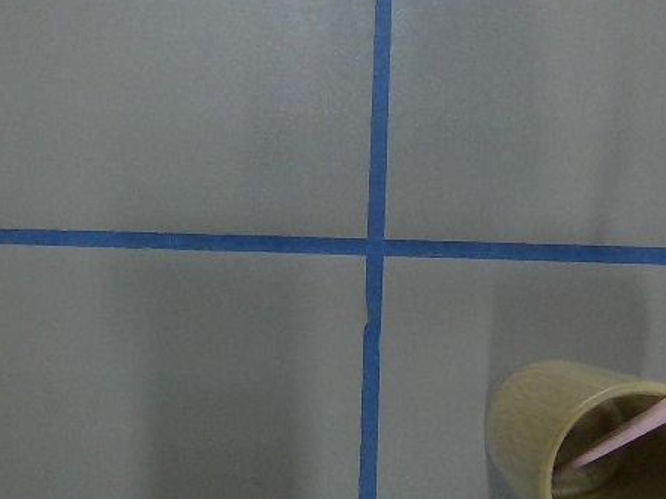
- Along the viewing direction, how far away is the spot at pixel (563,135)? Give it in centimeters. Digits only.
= 40.9
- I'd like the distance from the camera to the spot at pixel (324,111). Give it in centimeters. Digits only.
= 41.7
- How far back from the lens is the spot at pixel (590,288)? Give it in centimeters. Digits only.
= 40.3
